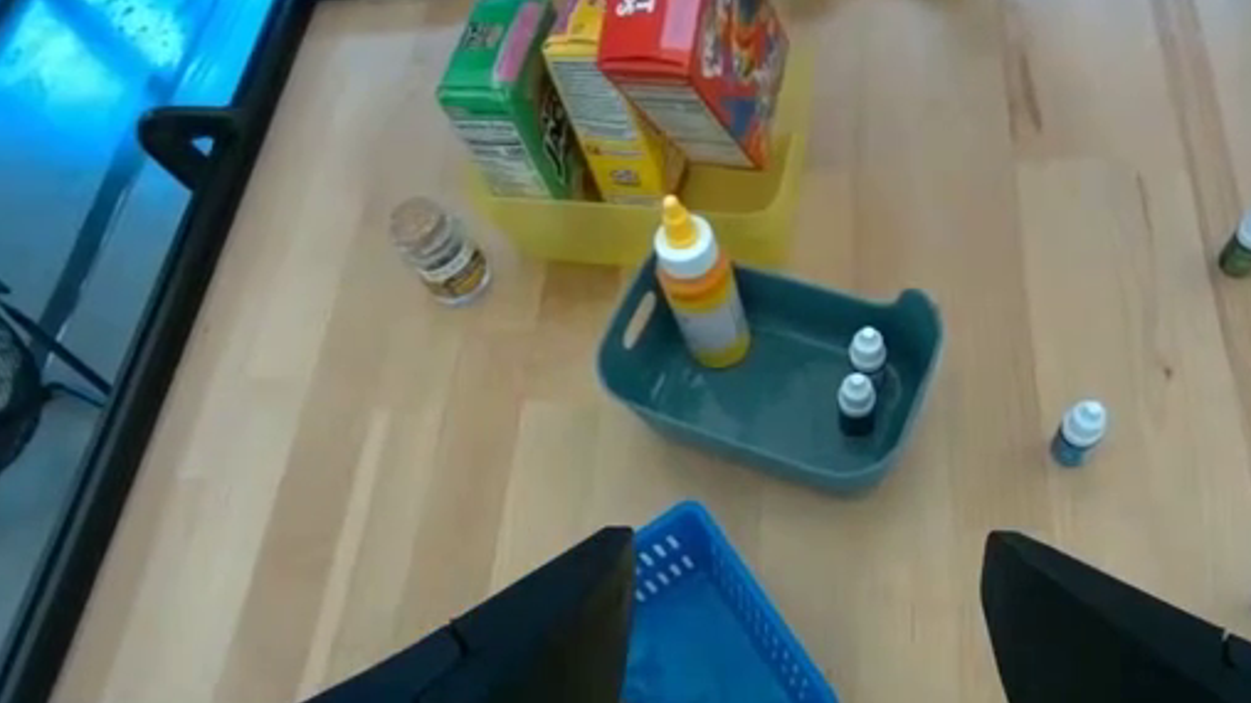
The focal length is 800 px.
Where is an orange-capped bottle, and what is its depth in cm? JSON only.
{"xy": [694, 287], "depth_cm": 37.7}
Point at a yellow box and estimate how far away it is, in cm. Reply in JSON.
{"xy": [595, 109], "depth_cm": 41.6}
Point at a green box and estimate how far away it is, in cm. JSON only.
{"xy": [502, 85], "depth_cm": 38.8}
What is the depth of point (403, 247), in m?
0.449
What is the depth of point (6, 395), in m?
1.445
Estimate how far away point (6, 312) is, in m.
1.365
